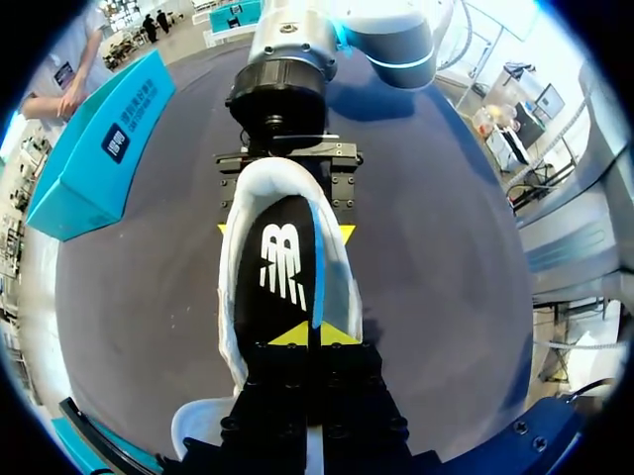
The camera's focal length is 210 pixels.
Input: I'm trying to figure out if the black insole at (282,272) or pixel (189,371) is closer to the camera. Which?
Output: black insole at (282,272)
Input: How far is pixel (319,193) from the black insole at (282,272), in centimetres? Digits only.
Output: 5.1
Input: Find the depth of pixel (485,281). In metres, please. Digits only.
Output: 0.213
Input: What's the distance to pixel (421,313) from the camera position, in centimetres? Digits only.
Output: 20.2
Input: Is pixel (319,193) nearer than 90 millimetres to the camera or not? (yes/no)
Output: no
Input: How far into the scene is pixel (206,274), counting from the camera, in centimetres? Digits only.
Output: 20.8
